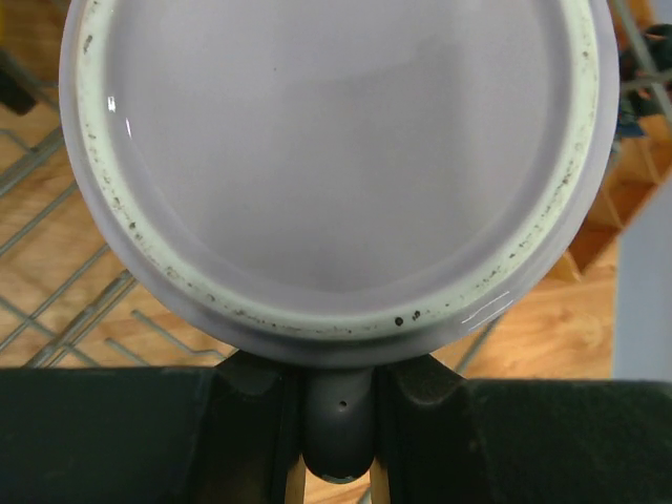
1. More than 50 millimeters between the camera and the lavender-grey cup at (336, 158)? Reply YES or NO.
YES
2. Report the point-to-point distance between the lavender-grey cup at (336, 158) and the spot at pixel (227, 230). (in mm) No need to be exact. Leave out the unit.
24
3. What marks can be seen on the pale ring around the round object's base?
Small dark specks
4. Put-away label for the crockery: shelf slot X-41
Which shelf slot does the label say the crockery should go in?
Slot X-41
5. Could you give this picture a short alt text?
A black gripper holds a glossy, round lavender-grey piece of crockery above a wire rack and a wooden surface.
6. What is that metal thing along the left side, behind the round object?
It looks like a wire rack made of thin metal bars.
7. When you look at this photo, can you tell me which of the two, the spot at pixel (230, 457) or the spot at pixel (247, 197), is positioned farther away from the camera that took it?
spot at pixel (247, 197)
